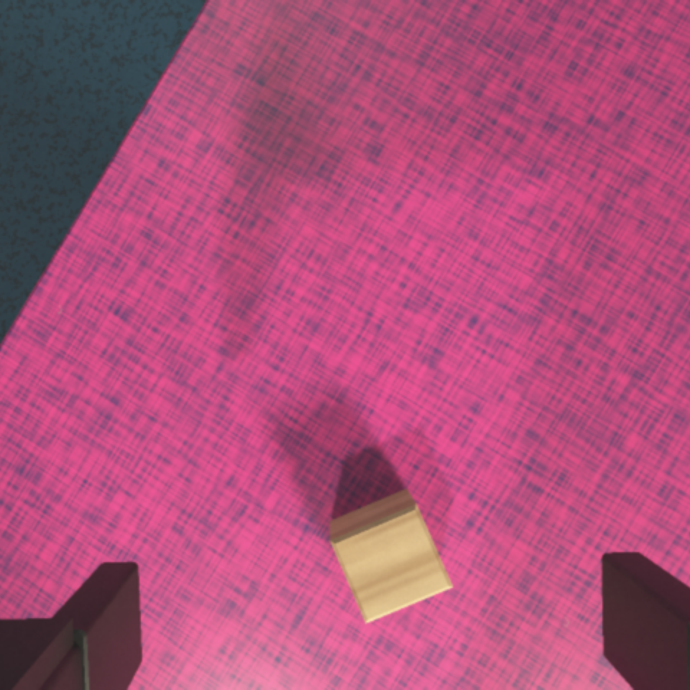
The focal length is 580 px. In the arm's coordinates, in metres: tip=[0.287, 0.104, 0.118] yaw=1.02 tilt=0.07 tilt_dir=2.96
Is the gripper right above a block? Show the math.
Block: at (388, 555)
Going straight down, the gripper lands at: (358, 542)
Offset right in the image ≈ 0.010 m
Offset up in the image ≈ -0.005 m
Image right, in the arm's axes = (cos(yaw), sin(yaw)) = (cos(1.02), sin(1.02)) = (0.523, 0.852)
Image up, in the arm's axes = (-sin(yaw), cos(yaw)) = (-0.852, 0.523)
Move = offset right * image right + offset up * image up = 0.010 * (0.523, 0.852) + (-0.005) * (-0.852, 0.523) = (0.009, 0.006) m
Target = tip + move = (0.287, 0.104) + (0.009, 0.006) = (0.296, 0.110) m
Distance to move = sqrt(0.009^2 + 0.006^2) = 0.011 m
Lined up (within 0.02 m)? 0.011 < 0.02, so yes
